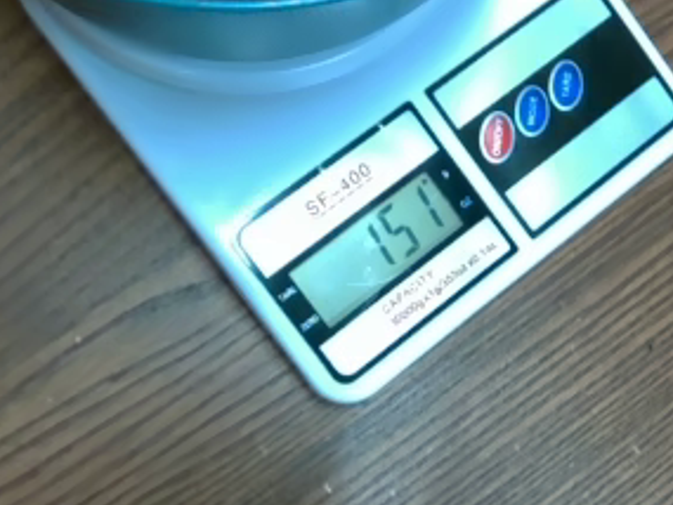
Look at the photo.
Give me the range from the camera to the display near x=383, y=253.
From the lens, the display near x=383, y=253 is about 22.6cm away.
Estimate the distance that separates the spot at pixel x=624, y=437 and the display near x=383, y=253.
The spot at pixel x=624, y=437 and the display near x=383, y=253 sit about 9.7cm from each other.
camera to the spot at pixel x=624, y=437 distance pls
The spot at pixel x=624, y=437 is at a depth of 23.8cm.
What's the z-distance of the spot at pixel x=83, y=371 from the camera?
Looking through the camera, the spot at pixel x=83, y=371 is about 22.9cm away.
What's the depth of the spot at pixel x=343, y=123 in this frame?
The photo places the spot at pixel x=343, y=123 at a depth of 22.9cm.
